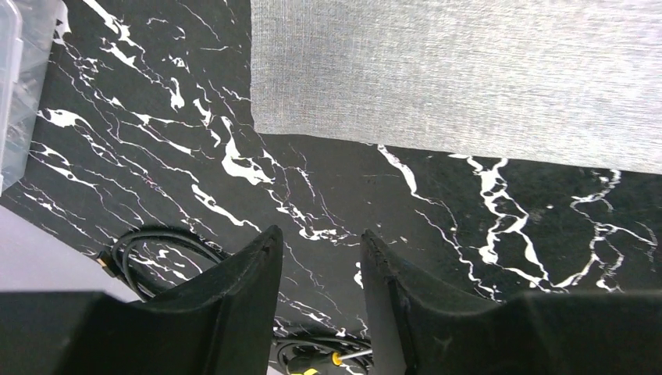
[INFO] the grey cloth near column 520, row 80 horizontal side vs hand: Right.
[INFO] the grey cloth distance along gripper axis: 0.069 meters.
